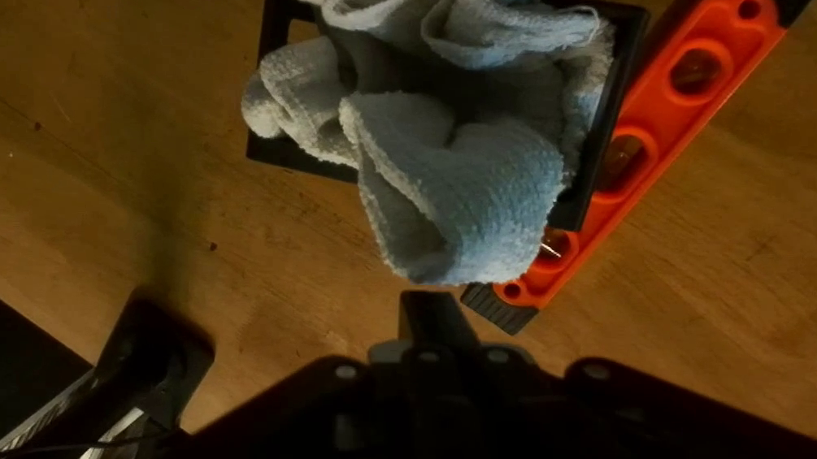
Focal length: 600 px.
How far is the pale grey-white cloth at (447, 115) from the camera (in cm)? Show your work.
True size ≈ 12.1 cm
Endpoints: (259, 68), (579, 149)
Apparent size = √((579 - 259)² + (149 - 68)²) = 330 px
Distance from the camera = focal length · true size / apparent size = 600 · 12.1 / 330 = 22.0 cm
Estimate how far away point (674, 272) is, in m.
0.344
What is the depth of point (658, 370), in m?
0.363
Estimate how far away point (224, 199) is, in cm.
40.6
